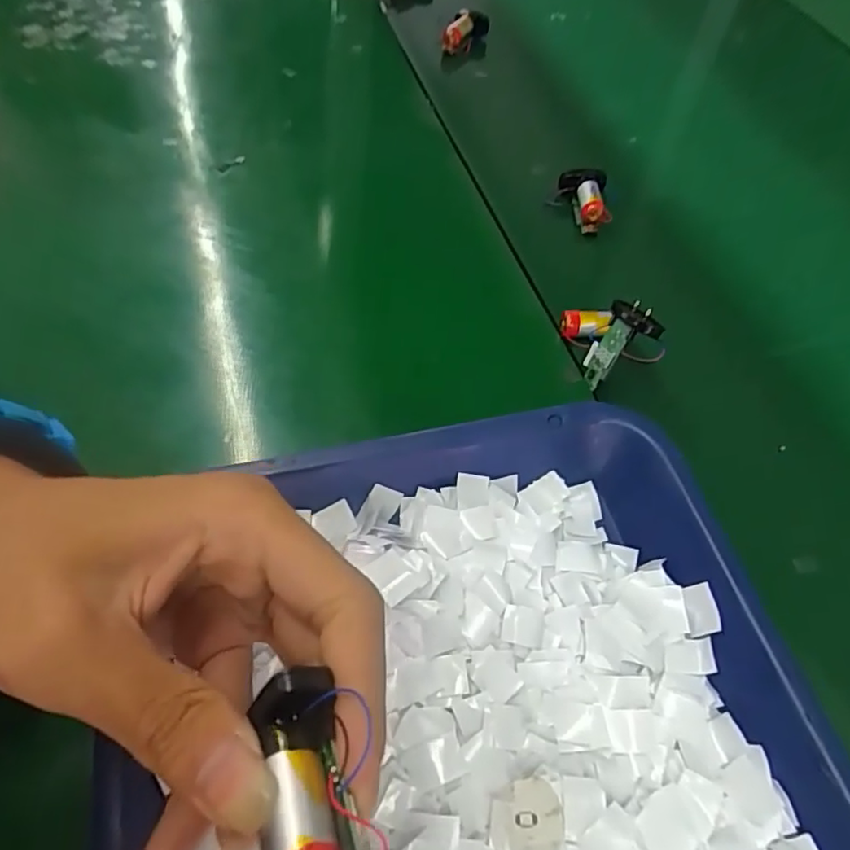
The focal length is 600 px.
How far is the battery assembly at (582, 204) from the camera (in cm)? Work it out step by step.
Endpoints: (583, 168), (583, 235)
Actual span ≈ 4.7 cm
Apparent span = 235 - 168 = 67 px
Distance = focal length · actual span / apparent span = 600 · 4.7 / 67 = 42.1 cm
